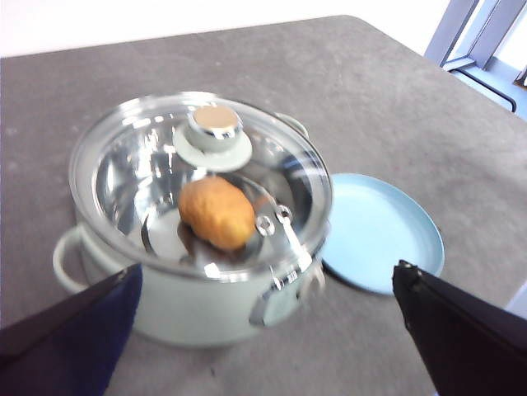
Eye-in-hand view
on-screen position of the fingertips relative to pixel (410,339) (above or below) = Above.
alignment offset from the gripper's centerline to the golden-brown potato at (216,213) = Left: 0.053 m and down: 0.071 m.
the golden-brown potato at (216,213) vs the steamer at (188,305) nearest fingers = The steamer.
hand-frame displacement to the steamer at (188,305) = Left: 0.065 m, down: 0.116 m and forward: 0.139 m.
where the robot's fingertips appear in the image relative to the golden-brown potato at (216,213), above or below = Below.
